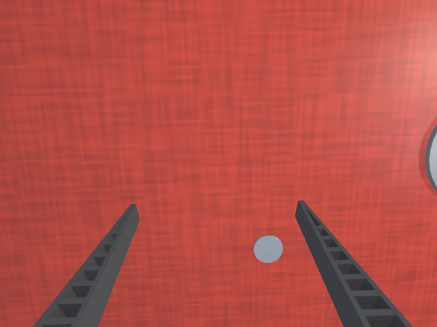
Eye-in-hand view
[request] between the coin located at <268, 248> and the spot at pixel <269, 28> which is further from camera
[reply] the coin located at <268, 248>
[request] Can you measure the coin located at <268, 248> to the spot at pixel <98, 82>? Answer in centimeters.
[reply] about 18.9 cm
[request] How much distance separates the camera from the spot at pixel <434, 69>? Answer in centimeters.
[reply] about 17.0 cm
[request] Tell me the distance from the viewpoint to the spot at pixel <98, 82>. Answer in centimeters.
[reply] about 16.3 cm
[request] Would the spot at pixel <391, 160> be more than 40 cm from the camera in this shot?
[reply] no
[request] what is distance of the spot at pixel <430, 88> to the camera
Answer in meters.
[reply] about 0.172 m
